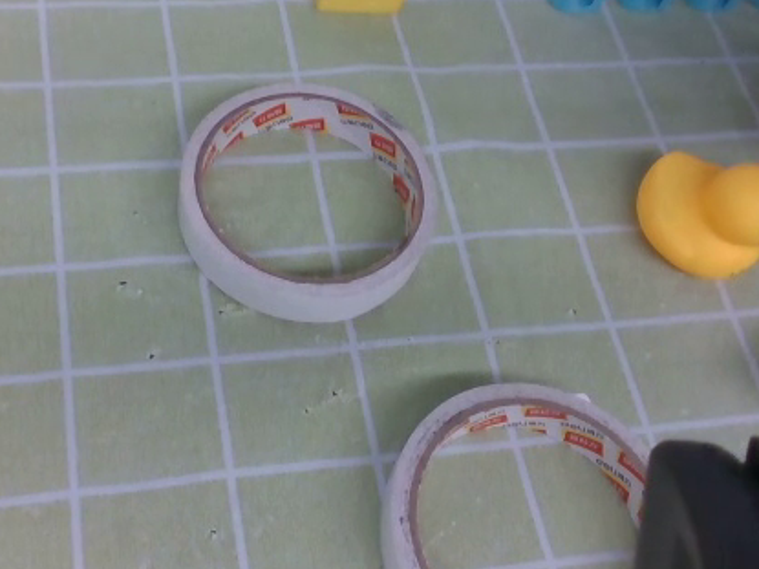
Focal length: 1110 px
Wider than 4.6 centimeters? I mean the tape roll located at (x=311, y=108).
Yes
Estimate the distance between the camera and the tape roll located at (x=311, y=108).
44.7 centimeters
